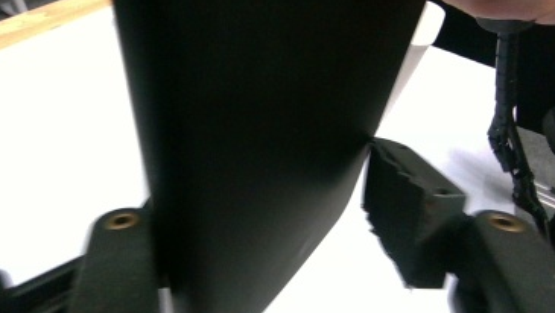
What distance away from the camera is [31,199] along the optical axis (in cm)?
22.1

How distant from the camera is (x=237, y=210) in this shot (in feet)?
0.226

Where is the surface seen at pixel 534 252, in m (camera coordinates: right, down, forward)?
(0.048, 0.018, 0.063)

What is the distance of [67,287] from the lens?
2.39 inches

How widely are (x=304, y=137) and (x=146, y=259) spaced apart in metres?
0.042

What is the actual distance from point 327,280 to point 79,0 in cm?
50.4

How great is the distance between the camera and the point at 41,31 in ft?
1.297

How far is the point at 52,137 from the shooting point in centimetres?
26.0

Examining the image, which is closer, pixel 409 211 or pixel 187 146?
pixel 187 146

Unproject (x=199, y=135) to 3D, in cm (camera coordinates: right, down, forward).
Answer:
(-1.2, -0.3, 5.1)

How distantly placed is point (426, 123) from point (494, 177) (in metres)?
0.079

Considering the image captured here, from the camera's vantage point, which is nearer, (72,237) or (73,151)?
(72,237)

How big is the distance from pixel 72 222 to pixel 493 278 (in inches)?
9.26

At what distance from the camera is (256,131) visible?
61mm

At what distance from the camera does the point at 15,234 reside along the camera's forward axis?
203mm

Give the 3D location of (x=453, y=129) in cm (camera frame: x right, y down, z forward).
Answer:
(18.2, -2.8, 34.8)

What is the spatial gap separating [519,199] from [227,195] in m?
0.311

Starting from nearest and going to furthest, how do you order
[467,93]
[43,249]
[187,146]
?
[187,146] → [43,249] → [467,93]

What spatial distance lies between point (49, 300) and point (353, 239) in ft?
0.689

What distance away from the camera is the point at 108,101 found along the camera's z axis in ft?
0.980

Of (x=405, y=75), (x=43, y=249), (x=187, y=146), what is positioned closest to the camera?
(x=187, y=146)

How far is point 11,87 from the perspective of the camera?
292 mm

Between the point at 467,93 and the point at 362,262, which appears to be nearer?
the point at 362,262
